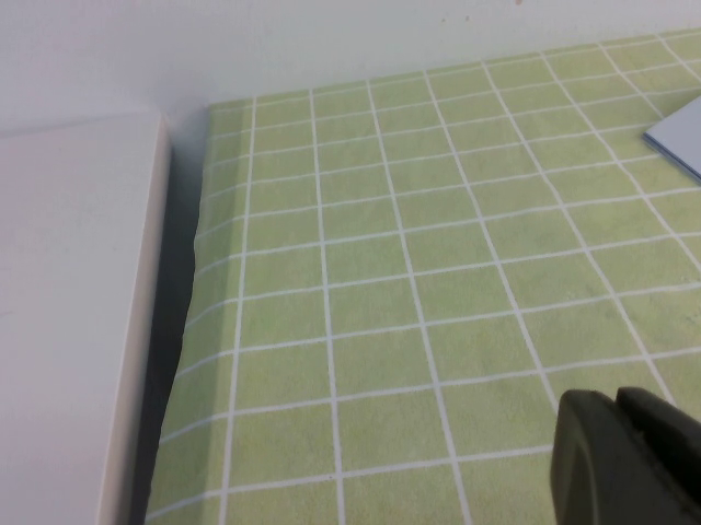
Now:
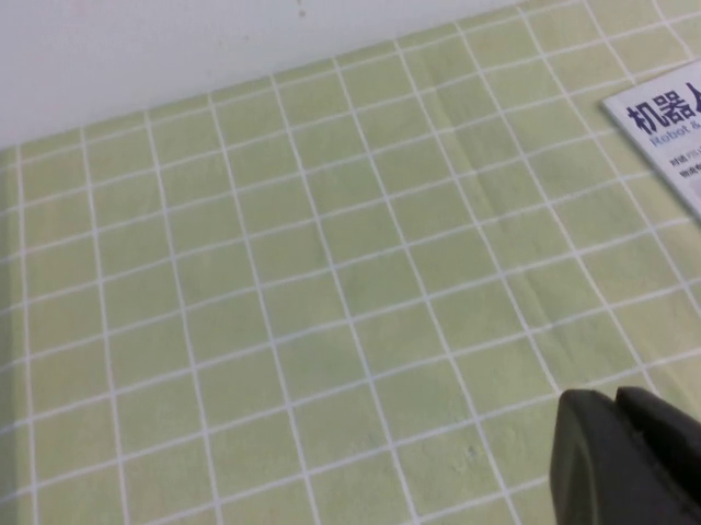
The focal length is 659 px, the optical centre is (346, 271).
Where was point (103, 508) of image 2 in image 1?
[307, 317]
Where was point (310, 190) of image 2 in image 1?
[518, 126]
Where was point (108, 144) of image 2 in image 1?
[332, 97]
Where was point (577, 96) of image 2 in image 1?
out of view
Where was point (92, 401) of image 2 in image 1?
[303, 247]
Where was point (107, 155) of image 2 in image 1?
[330, 103]
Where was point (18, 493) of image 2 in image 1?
[226, 301]
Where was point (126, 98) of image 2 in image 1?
[354, 62]
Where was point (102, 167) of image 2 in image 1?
[325, 110]
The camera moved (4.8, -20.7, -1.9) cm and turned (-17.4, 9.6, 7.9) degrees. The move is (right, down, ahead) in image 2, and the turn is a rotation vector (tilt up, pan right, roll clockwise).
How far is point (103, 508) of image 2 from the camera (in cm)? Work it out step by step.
In image 1: (307, 317)
Lens distortion: small
With the camera's turn undone = (307, 317) rotated by (17.4, -9.6, -7.9) degrees = (184, 126)
Shift in y = 126 - 508 = -382 px
Pixels from centre = 126 - 271 = -145 px
Depth = (focal length * move down - pixels from centre * move ahead) / shift = (659 * (-20.7) - (-145) * (-1.9)) / (-382) = (-13641.3 - 275.5) / (-382) = -13916.8 / (-382) = 36.4 cm
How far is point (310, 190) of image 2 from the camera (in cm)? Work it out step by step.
In image 1: (518, 126)
Lens distortion: small
With the camera's turn undone = (518, 126) rotated by (17.4, -9.6, -7.9) degrees = (380, -116)
Shift in y = -116 - 190 = -306 px
Pixels from centre = -116 - 271 = -387 px
Depth = (focal length * move down - pixels from centre * move ahead) / shift = (659 * (-20.7) - (-387) * (-1.9)) / (-306) = (-13641.3 - 735.3) / (-306) = -14376.6 / (-306) = 47.0 cm
